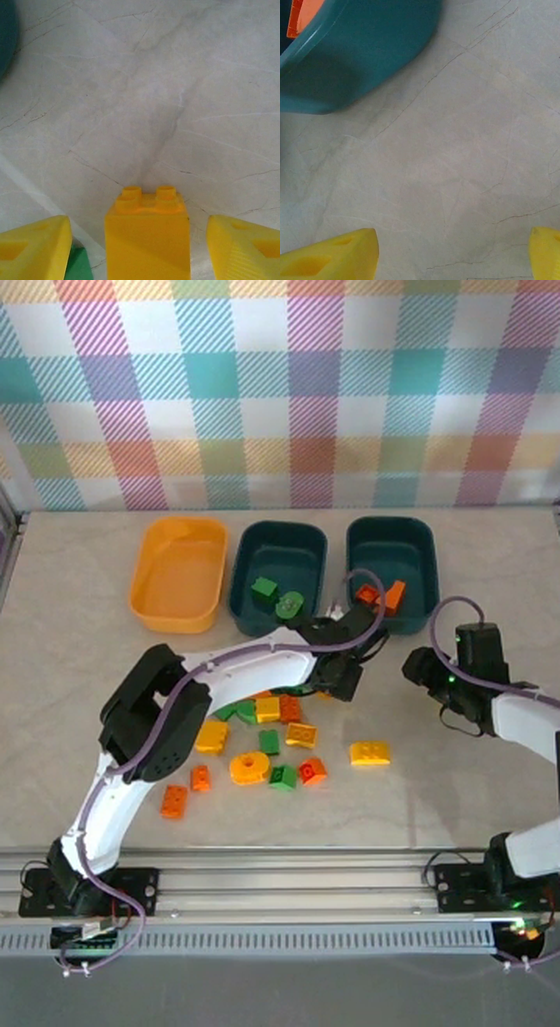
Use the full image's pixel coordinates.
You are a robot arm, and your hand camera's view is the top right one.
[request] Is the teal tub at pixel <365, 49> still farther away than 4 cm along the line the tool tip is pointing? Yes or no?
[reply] yes
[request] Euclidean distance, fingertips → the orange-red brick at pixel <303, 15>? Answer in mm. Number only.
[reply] 166
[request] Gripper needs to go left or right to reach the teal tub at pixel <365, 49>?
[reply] left
